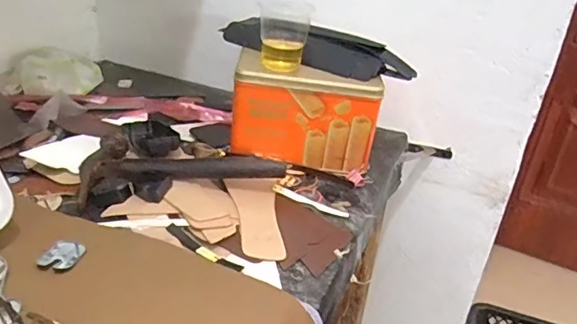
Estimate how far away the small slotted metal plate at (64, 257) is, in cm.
43.0
